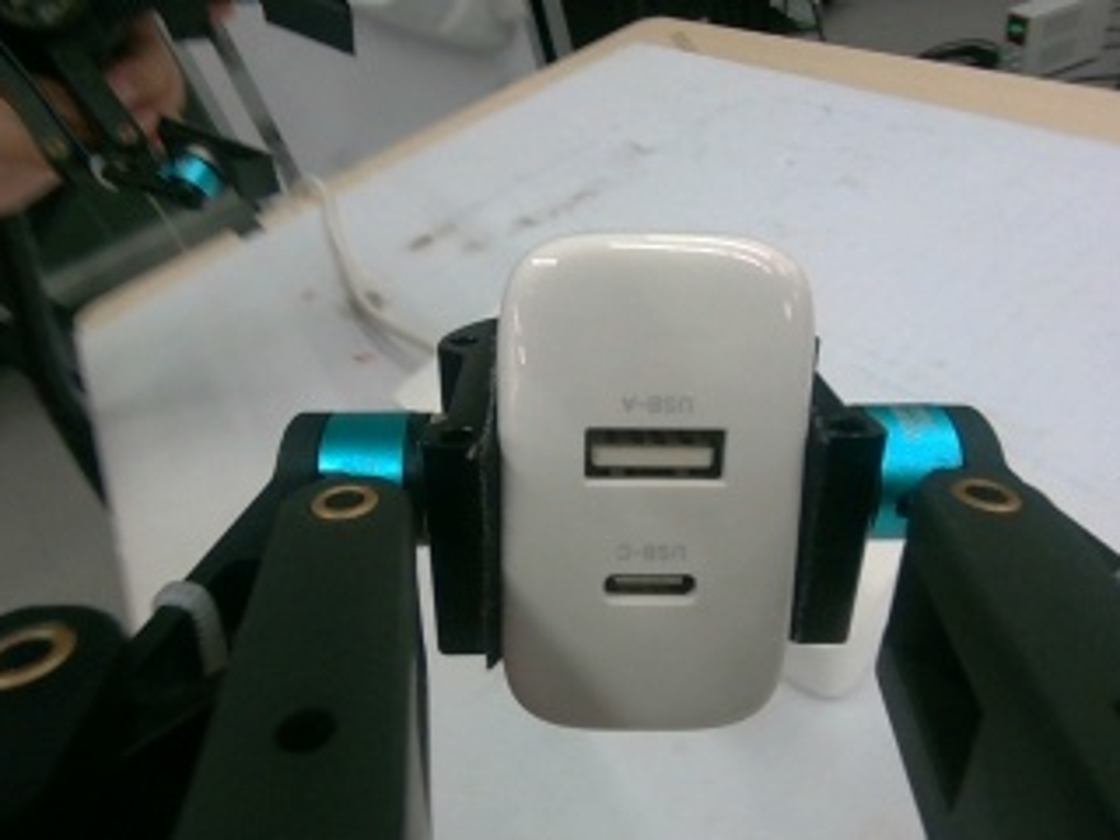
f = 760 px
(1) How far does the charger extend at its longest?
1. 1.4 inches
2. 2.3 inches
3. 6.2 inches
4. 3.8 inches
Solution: 2.
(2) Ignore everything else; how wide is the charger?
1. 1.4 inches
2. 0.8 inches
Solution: 1.
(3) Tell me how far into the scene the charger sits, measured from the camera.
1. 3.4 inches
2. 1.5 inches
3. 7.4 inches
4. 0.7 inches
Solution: 1.
